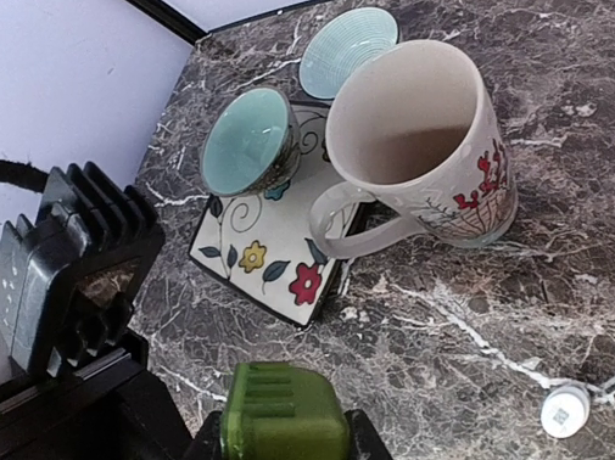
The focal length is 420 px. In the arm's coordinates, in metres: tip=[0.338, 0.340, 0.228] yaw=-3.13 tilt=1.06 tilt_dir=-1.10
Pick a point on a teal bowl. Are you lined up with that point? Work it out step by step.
Teal bowl: pixel (363, 33)
Spot straight below the gripper: (485, 400)
Error right in the picture ≈ -0.040 m
Error up in the picture ≈ 0.341 m
Picture right, in the arm's axes = (cos(yaw), sin(yaw)) = (cos(-3.13), sin(-3.13)) = (-1.000, -0.012)
Picture up, in the arm's axes = (-sin(yaw), cos(yaw)) = (0.012, -1.000)
Move = error right × picture right + error up × picture up = -0.040 × (-1.000, -0.012) + 0.341 × (0.012, -1.000) = (0.044, -0.341) m
Goal = tip + move = (0.338, 0.340) + (0.044, -0.341) = (0.382, -0.001) m
Distance to move = √(0.044² + (-0.341)²) = 0.344 m
Lined up (within 0.02 m)? 0.344 ≥ 0.02, so no
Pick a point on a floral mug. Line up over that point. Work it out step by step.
Floral mug: pixel (414, 142)
Spot straight below the gripper: (485, 400)
Error right in the picture ≈ -0.005 m
Error up in the picture ≈ 0.172 m
Picture right, in the arm's axes = (cos(yaw), sin(yaw)) = (cos(-3.13), sin(-3.13)) = (-1.000, -0.012)
Picture up, in the arm's axes = (-sin(yaw), cos(yaw)) = (0.012, -1.000)
Move = error right × picture right + error up × picture up = -0.005 × (-1.000, -0.012) + 0.172 × (0.012, -1.000) = (0.007, -0.172) m
Goal = tip + move = (0.338, 0.340) + (0.007, -0.172) = (0.345, 0.168) m
Distance to move = √(0.007² + (-0.172)²) = 0.172 m
Lined up before the move (within 0.02 m)? 0.172 ≥ 0.02, so no
